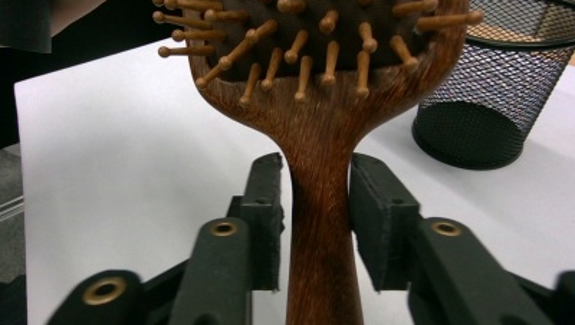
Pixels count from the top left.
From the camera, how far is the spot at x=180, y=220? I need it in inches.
8.9
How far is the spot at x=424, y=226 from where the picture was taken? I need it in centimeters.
6.8
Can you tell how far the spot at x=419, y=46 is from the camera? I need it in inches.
3.3
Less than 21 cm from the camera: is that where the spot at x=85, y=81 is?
No
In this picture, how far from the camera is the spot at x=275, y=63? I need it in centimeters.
8.7
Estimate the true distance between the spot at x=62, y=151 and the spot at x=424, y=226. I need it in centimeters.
33.3
